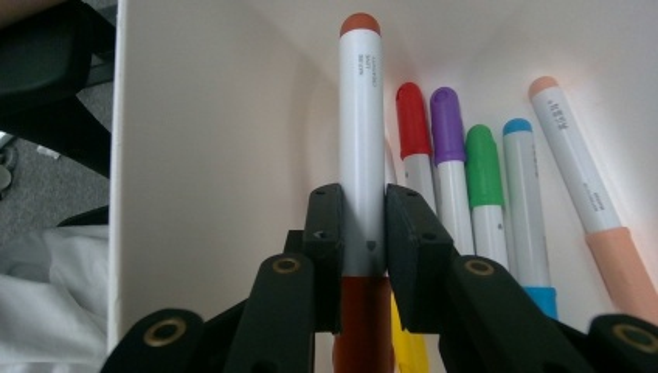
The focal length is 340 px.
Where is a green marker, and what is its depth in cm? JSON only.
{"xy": [483, 167], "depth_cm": 17.5}
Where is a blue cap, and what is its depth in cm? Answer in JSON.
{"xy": [542, 294], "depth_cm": 15.7}
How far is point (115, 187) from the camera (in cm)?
6.6
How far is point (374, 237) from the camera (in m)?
0.093
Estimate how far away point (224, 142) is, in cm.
10.9
